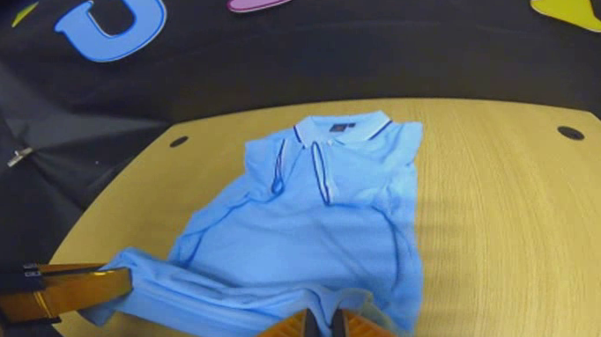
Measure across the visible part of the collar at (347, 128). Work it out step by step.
Physical size ~ 17.8 cm
Edges: (294, 132), (388, 125)
Size in the image = sqrt((388 - 294)**2 + (132 - 125)**2) = 94 px
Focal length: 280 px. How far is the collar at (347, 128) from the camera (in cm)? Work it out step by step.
Depth = focal length * physical size / size in the image = 280 * 17.8 / 94 = 53.0 cm
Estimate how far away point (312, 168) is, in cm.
44.5
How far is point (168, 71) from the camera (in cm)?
54.3
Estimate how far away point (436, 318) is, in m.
0.233
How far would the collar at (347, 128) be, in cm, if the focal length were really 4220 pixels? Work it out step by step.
Depth = focal length * physical size / size in the image = 4220 * 17.8 / 94 = 799.1 cm
